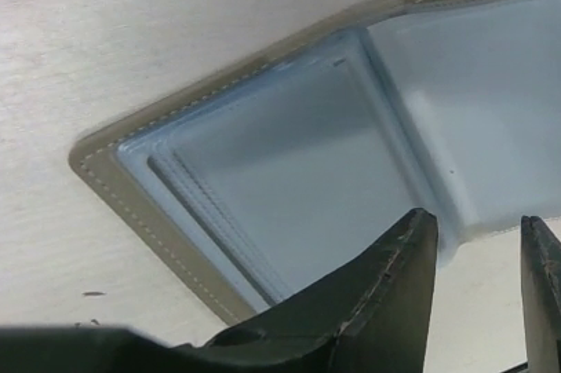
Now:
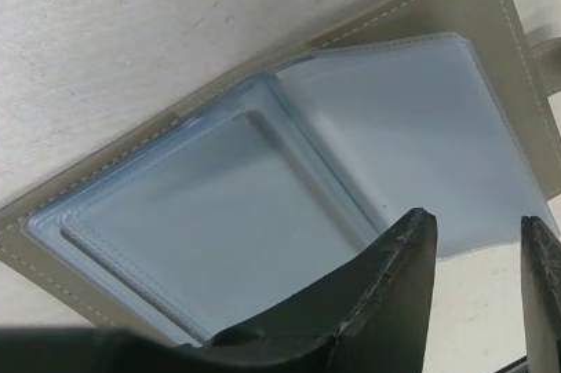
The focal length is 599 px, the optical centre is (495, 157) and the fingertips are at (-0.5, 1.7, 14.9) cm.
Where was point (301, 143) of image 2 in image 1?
[381, 100]
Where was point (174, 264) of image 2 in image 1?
[247, 207]
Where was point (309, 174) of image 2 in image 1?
[387, 131]
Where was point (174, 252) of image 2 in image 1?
[248, 194]
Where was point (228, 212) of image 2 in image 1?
[304, 160]
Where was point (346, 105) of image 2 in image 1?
[434, 62]
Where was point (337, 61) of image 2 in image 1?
[432, 15]
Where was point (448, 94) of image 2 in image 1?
[541, 52]
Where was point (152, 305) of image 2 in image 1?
[220, 245]
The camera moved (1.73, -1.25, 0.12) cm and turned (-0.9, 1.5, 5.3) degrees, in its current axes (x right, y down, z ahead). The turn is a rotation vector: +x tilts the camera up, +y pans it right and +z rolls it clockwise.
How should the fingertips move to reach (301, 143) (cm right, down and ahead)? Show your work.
Same point in image 1: (381, 100)
Lens distortion: small
Without the rotation = (381, 100) rotated by (0.9, -1.5, -5.3) degrees = (359, 102)
Shift in x = 359 - 301 = 58 px
Pixels from centre = 359 - 495 = -136 px
Depth = (focal length × move right - pixels from centre × move ahead) / shift = (599 × 1.73 - (-136) × 0.12) / 58 = (1036.27 - (-16.32)) / 58 = 1052.59 / 58 = 18.1 cm
Right of the camera = (x - centre x) × depth / focal length = (301 - 495) × 18.1 / 599 = -5.9 cm
Down from the camera = (y - centre y) × depth / focal length = (143 - 157) × 18.1 / 599 = -0.4 cm
From the fingertips = (right, down, depth) - fingertips = (-5.9, -0.4, 18.1) - (-0.5, 1.7, 14.9) = (-5.4, -2.1, 3.2) cm
Would the fingertips close on that exact spot? no
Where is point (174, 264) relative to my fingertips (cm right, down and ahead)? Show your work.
Same point in image 1: (247, 207)
Lens distortion: small
Without the rotation = (247, 207) rotated by (0.9, -1.5, -5.3) degrees = (234, 222)
Shift in x = 234 - 174 = 60 px
Pixels from centre = 234 - 495 = -261 px
Depth = (focal length × move right - pixels from centre × move ahead) / shift = (599 × 1.73 - (-261) × 0.12) / 60 = (1036.27 - (-31.32)) / 60 = 1067.59 / 60 = 17.8 cm
Right of the camera ≈ -9.7 cm
Down from the camera ≈ 3.2 cm
From the fingertips = (right, down, depth) - fingertips = (-9.7, 3.2, 17.8) - (-0.5, 1.7, 14.9) = (-9.2, 1.5, 2.9) cm
Would the fingertips close on that exact spot? no
